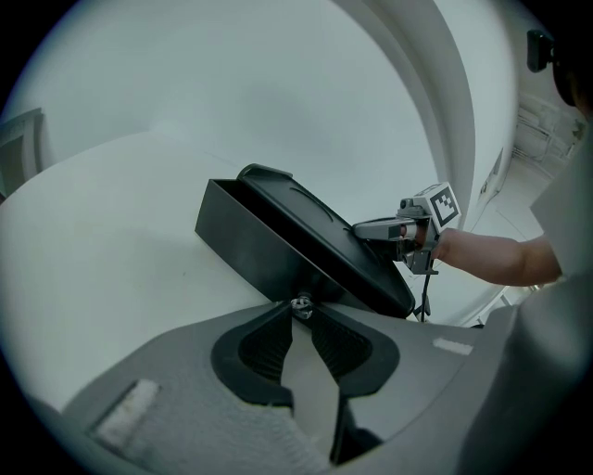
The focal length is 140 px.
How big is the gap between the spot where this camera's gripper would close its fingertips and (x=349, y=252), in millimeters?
69

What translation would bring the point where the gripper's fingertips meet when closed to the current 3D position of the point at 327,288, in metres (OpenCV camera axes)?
(0.020, -0.006, 0.013)

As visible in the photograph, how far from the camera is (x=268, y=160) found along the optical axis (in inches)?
13.91

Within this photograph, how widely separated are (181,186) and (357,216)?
592 millimetres

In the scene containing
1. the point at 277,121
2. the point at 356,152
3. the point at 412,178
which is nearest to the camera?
the point at 277,121

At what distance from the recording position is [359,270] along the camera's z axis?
0.424 ft

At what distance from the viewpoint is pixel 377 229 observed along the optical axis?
0.197 meters

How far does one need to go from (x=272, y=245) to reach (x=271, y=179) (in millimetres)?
107

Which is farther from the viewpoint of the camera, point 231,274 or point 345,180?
point 345,180

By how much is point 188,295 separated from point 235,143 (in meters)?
0.362

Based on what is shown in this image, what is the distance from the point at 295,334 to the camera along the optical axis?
0.119 meters

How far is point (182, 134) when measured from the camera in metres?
0.241

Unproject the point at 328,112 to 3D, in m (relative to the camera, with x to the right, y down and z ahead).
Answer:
(0.084, -0.331, 0.297)

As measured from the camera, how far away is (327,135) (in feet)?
1.117

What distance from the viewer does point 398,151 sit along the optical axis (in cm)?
40.0

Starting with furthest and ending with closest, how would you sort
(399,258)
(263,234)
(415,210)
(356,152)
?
(356,152), (399,258), (415,210), (263,234)

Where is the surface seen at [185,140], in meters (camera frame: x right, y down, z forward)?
(-0.279, -0.241, 0.254)

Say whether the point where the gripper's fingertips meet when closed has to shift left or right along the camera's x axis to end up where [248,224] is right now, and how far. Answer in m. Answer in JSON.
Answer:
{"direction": "left", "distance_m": 0.047}

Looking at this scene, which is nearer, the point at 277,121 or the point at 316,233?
the point at 316,233

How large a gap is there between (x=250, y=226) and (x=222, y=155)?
1.075ft

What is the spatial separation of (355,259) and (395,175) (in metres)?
0.533

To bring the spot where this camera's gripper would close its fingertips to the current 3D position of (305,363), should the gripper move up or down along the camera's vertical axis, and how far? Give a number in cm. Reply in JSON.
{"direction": "down", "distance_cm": 5.8}

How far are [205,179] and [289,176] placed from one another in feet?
0.499

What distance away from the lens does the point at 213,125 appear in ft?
0.841

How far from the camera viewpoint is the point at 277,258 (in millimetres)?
110

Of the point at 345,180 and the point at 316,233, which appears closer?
the point at 316,233

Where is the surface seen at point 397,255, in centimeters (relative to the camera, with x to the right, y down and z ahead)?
(18.3, 3.5, 22.4)
